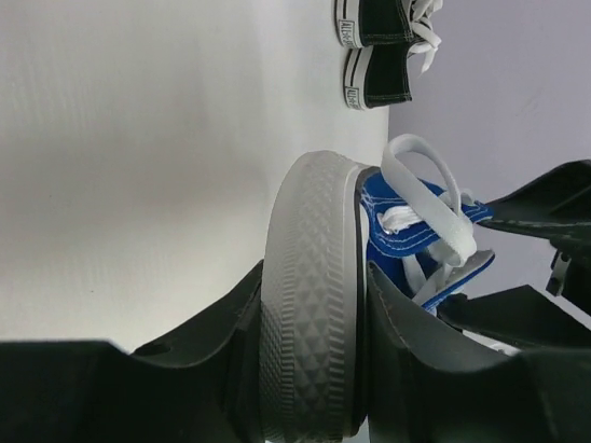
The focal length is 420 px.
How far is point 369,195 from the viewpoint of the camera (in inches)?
6.63

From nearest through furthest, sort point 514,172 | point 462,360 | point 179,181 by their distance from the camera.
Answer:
point 462,360, point 179,181, point 514,172

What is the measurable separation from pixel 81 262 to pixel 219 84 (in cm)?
14.3

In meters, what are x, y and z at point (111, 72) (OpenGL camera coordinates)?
(-0.088, 0.072, -0.204)

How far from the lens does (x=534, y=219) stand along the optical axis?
0.21 m

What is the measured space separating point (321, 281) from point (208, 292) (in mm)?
200

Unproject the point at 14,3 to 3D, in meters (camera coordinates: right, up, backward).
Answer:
(-0.107, 0.083, -0.162)

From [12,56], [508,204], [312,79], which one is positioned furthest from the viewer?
[312,79]

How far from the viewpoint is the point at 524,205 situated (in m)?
0.22

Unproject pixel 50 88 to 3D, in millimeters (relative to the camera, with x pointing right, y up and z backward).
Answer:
(-103, 56, -179)

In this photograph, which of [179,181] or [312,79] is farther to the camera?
[312,79]

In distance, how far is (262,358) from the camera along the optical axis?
0.11 meters

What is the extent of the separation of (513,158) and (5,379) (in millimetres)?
741

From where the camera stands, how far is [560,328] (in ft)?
0.80

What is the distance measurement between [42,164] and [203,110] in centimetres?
11.0

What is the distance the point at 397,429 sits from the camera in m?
0.08

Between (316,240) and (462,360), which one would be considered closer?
(462,360)

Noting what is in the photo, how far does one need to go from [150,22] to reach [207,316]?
0.613ft

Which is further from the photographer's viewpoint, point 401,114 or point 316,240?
point 401,114

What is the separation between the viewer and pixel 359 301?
0.12 meters

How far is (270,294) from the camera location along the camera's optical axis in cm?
11.4

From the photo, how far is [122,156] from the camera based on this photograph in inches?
8.51

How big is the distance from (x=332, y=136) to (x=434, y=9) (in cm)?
19.2
